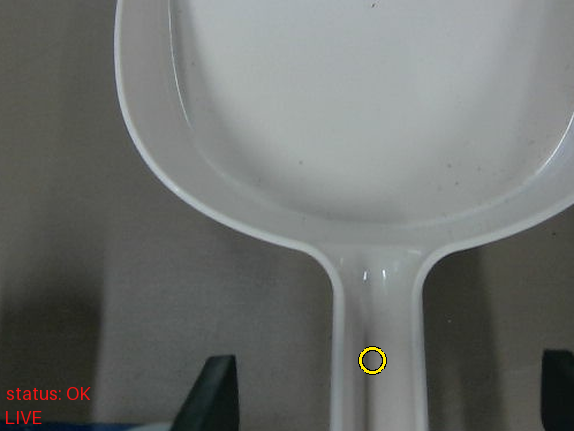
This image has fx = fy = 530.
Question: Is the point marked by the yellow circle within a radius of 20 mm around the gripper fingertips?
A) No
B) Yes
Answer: A

